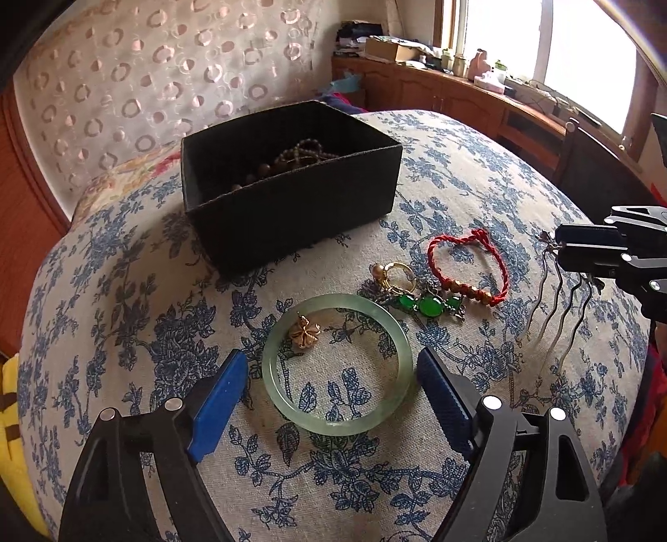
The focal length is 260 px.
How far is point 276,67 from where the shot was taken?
4.582 feet

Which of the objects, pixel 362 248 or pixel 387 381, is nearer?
pixel 387 381

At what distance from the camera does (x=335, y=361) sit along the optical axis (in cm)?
12.1

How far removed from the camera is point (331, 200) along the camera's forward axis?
143mm

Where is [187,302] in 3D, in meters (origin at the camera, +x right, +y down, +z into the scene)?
(-0.090, 0.012, 0.140)

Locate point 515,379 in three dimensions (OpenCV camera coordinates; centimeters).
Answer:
(10.2, 5.3, 10.9)

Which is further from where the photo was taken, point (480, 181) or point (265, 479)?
point (480, 181)

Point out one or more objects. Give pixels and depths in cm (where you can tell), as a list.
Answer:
- green-stone pendant [425, 307]: 13.4 cm
- pale green jade bangle [338, 367]
- wooden cabinet [459, 96]: 95.3 cm
- gold ring [398, 277]
- small gold flower charm [305, 332]: 12.4 cm
- red braided bracelet [469, 267]

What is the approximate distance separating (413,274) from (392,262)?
0.048 ft

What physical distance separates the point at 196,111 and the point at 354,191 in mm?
2013

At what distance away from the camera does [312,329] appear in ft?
0.41

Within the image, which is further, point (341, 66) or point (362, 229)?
point (341, 66)

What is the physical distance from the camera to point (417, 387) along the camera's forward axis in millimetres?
112

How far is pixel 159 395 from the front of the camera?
0.11 metres

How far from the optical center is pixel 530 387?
0.10 meters

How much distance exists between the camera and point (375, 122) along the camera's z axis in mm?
298

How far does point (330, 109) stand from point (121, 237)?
0.741ft

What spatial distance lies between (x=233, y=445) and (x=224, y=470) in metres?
0.01
